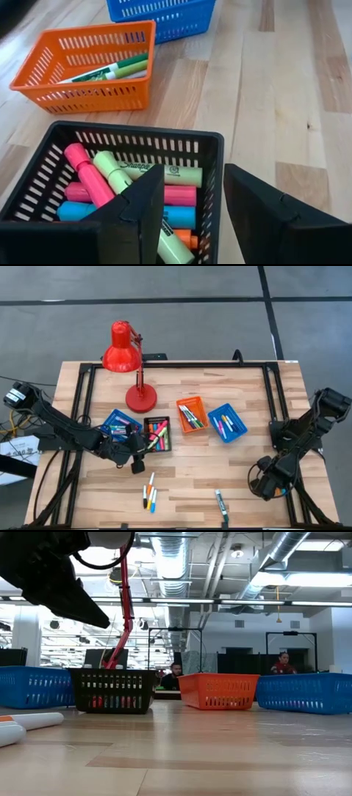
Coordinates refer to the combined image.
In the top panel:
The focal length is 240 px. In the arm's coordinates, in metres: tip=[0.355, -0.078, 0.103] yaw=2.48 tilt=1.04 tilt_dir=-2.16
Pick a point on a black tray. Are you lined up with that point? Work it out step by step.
Black tray: pixel (209, 158)
Where the gripper would land if lowered straight down: (201, 232)
Offset right in the image ≈ 0.011 m
Offset up in the image ≈ 0.059 m
Image right, in the arm's axes = (cos(yaw), sin(yaw)) = (cos(2.48), sin(2.48)) = (-0.789, 0.614)
Image up, in the arm's axes = (-sin(yaw), cos(yaw)) = (-0.614, -0.789)
Move = offset right * image right + offset up * image up = 0.011 * (-0.789, 0.614) + 0.059 * (-0.614, -0.789) = (-0.045, -0.040) m
New position = tip + move = (0.355, -0.078) + (-0.045, -0.040) = (0.310, -0.118) m
Length of the move = sqrt((-0.045)^2 + (-0.040)^2) = 0.060 m
Lined up (within 0.02 m)? 0.060 >= 0.02, so no
